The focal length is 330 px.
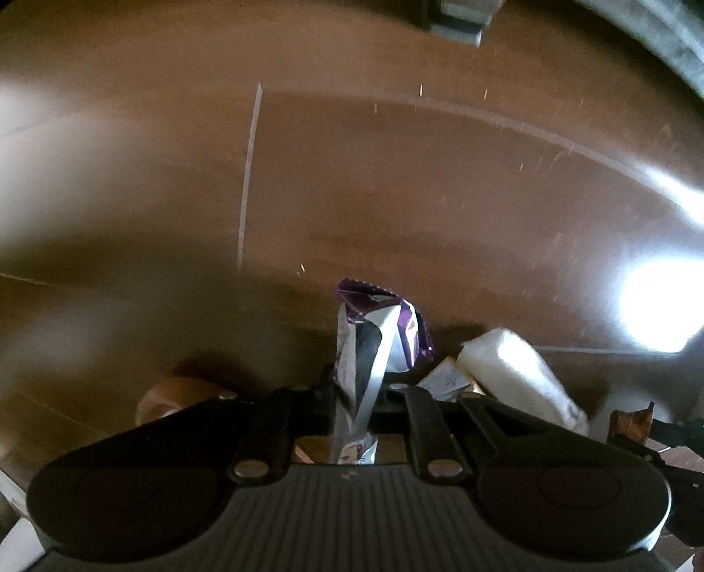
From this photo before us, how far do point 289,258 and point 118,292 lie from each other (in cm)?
12.1

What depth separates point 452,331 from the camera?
190 mm

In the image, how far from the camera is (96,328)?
185mm

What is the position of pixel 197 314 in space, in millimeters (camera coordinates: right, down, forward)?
(-91, 13, 184)

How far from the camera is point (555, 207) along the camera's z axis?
0.169 metres

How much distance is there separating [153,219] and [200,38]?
114 millimetres

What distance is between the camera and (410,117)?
0.155 metres

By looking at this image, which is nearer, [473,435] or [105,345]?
[473,435]

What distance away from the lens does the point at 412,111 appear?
154 millimetres

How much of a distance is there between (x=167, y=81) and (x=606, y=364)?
0.369 m

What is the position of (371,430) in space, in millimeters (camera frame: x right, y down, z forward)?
(7, 44, 99)

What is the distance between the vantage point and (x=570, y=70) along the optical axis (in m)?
0.142

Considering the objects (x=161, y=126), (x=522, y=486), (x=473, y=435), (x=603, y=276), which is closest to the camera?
(x=522, y=486)

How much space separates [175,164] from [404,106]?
0.130 m

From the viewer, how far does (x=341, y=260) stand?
17.7 centimetres

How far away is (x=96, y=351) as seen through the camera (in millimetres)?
190

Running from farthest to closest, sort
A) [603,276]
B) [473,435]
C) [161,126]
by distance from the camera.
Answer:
[603,276] → [161,126] → [473,435]

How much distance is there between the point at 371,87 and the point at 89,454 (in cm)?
18.8

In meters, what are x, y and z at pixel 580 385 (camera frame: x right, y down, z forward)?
(0.181, 0.072, 0.204)

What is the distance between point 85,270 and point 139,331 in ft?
0.197

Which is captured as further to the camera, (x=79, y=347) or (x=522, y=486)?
(x=79, y=347)

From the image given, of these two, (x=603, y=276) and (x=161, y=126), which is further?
(x=603, y=276)

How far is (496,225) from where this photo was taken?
17.3 cm
